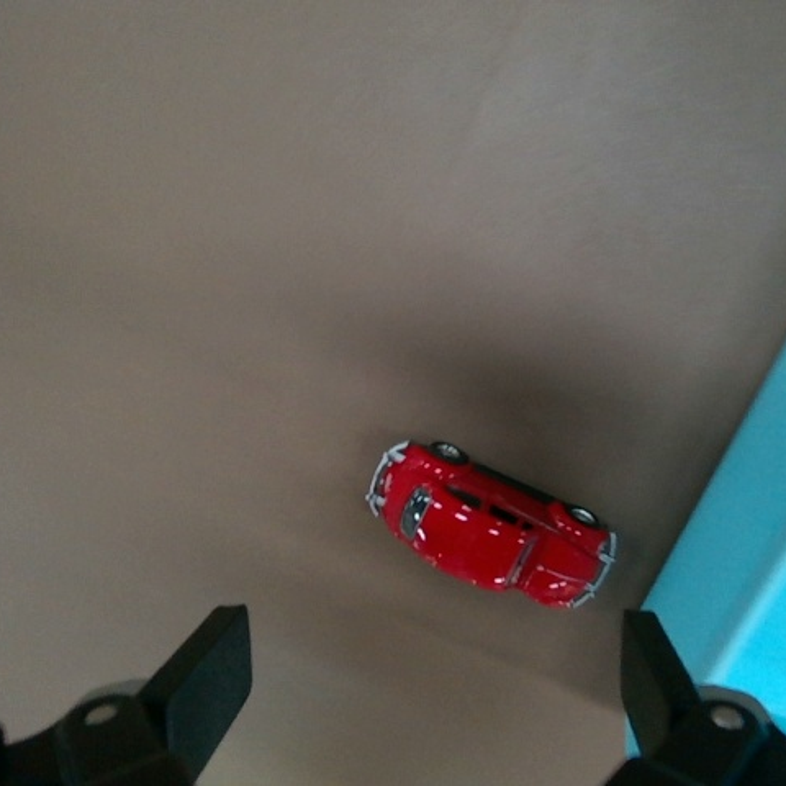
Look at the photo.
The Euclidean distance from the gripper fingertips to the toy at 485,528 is 10 cm.
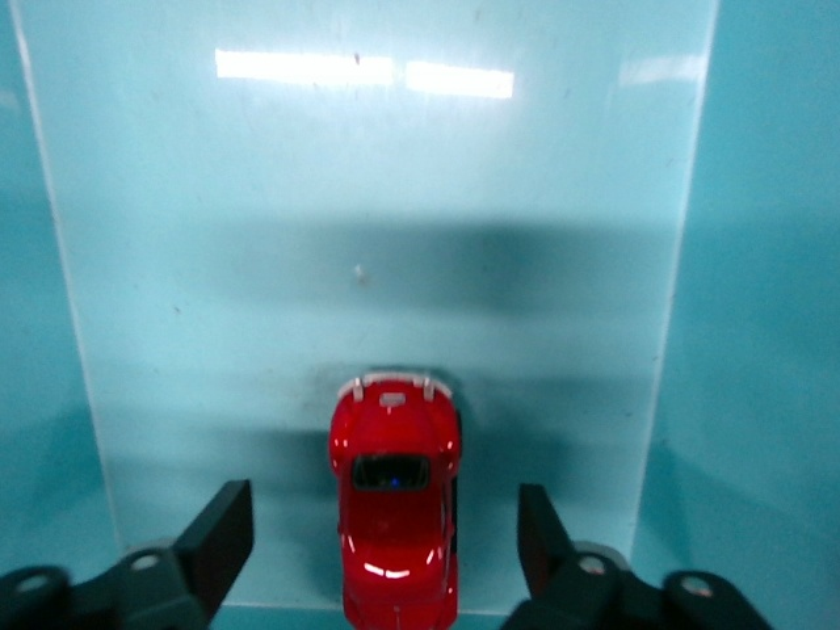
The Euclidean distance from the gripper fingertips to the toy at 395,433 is 2 cm.
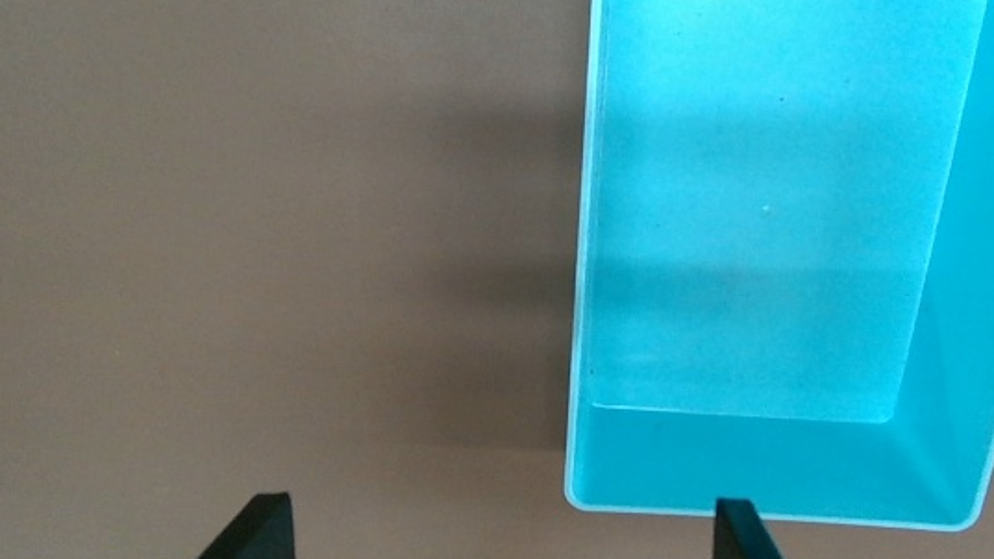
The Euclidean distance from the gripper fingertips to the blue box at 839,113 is 36 cm.
